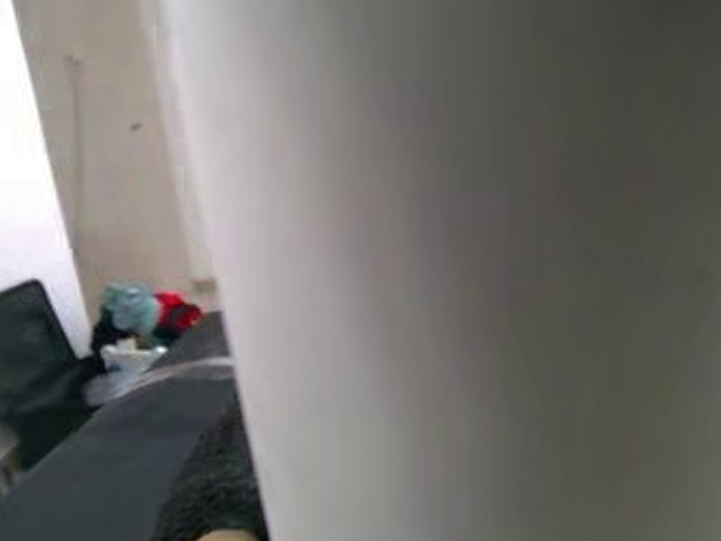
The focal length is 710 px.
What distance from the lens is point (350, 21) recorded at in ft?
0.154

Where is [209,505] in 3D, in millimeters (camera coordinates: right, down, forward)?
(-15, 24, 73)

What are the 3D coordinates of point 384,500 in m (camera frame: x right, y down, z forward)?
(0.002, 0.019, 0.057)

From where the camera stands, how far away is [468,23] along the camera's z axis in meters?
0.045

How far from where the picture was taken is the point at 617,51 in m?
0.044

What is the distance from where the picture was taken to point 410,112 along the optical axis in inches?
1.87

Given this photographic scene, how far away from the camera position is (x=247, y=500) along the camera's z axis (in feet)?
0.239

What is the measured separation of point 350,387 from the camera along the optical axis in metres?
0.055

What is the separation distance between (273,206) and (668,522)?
39 mm

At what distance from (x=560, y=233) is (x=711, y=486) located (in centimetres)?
2.4

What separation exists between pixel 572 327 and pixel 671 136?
15 millimetres

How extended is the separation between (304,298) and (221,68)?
18 mm

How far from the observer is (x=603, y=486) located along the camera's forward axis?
0.053 metres

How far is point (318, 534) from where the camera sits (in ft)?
0.208

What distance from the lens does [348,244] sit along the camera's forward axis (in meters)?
0.051

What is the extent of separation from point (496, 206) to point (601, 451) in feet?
0.067

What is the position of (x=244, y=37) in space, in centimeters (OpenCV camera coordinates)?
(-0.8, -1.6, 5.0)
